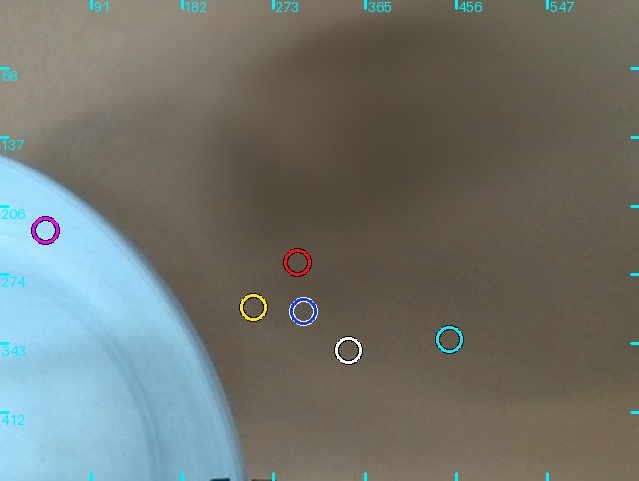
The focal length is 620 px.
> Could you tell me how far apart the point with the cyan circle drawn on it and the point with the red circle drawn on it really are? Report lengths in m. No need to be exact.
0.09 m
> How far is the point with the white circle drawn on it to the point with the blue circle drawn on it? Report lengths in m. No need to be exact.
0.03 m
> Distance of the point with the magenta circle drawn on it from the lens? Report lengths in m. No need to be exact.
0.19 m
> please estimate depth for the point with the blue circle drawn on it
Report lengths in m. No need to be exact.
0.33 m
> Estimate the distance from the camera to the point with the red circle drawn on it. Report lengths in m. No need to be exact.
0.32 m
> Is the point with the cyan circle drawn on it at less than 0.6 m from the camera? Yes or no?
Yes
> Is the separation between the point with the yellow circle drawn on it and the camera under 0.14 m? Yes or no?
No
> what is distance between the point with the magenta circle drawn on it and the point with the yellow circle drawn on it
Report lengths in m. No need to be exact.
0.16 m
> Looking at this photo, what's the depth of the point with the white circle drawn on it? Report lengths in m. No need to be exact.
0.33 m
